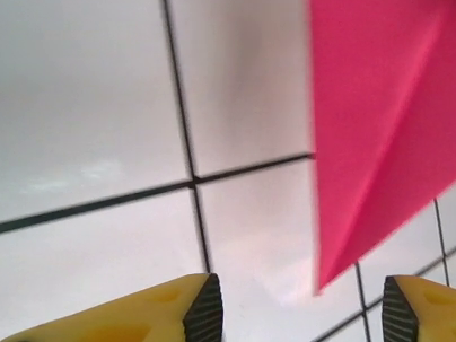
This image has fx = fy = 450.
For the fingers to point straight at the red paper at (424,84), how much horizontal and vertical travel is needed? 4.6 cm right and 1.5 cm up
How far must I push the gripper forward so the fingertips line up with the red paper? 8.7 cm
